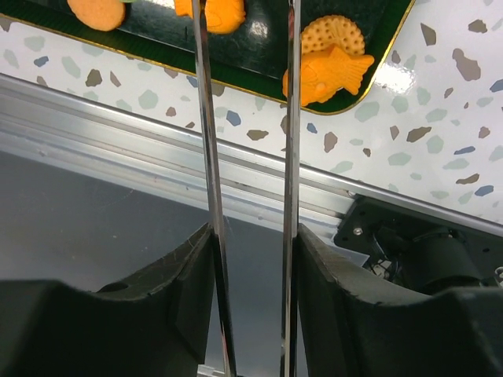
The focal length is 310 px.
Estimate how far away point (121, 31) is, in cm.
23.9
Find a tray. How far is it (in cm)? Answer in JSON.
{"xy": [248, 56], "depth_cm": 24.0}
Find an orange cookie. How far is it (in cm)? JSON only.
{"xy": [102, 15], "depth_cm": 22.5}
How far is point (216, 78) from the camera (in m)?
0.236
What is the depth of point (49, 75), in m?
0.274
